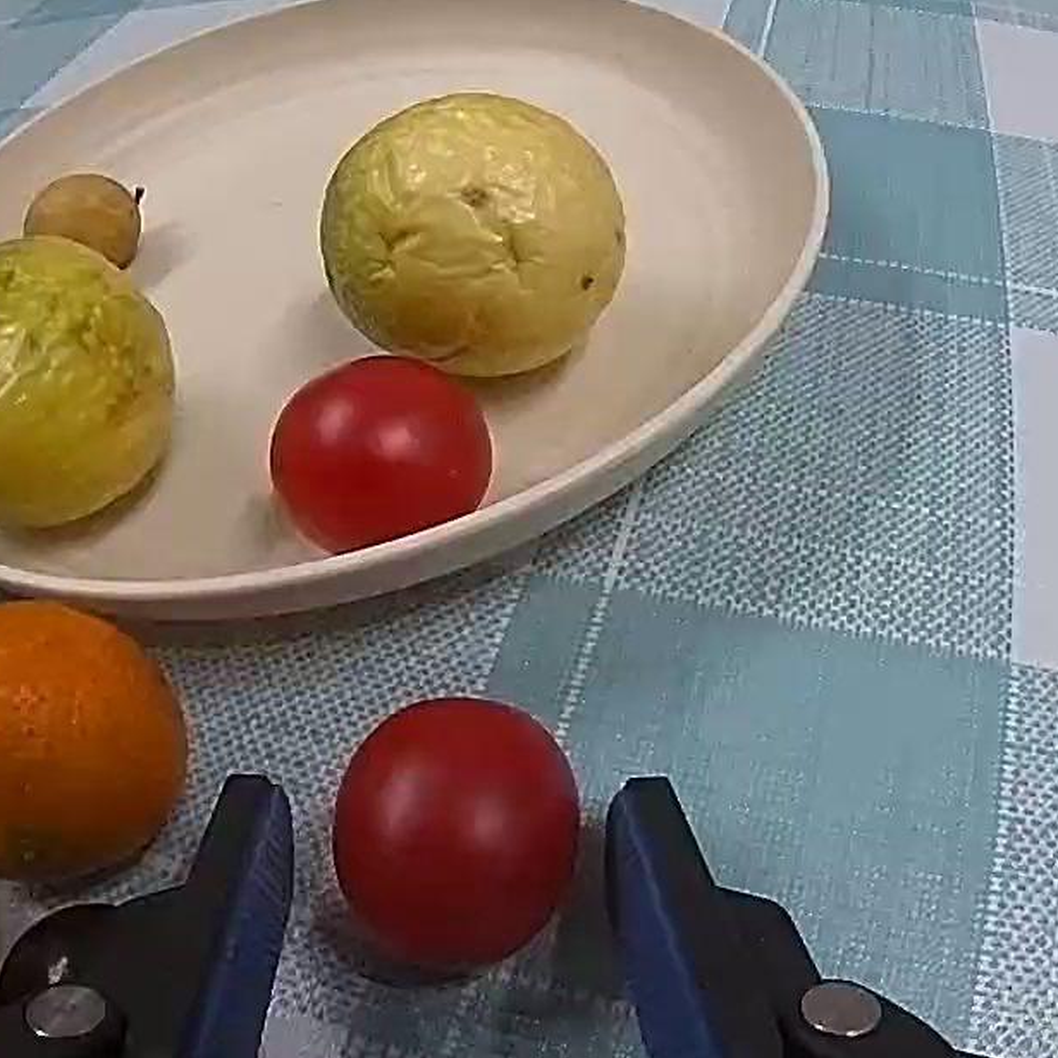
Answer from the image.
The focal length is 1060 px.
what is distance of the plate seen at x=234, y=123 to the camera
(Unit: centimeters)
25.7 cm or so.
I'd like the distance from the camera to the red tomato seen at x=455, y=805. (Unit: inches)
Somewhere near 4.3 in.
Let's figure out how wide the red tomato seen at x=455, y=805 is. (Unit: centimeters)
Maybe 2.7 cm.
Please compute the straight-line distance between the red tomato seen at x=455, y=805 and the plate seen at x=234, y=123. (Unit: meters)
Roughly 0.211 m.
